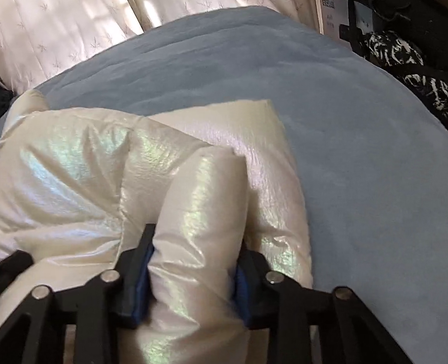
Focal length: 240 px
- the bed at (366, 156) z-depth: 0.227 m
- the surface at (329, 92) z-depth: 0.317 m
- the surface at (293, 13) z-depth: 0.824 m
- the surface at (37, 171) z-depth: 0.123 m
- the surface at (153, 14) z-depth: 0.933 m
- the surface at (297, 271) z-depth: 0.105 m
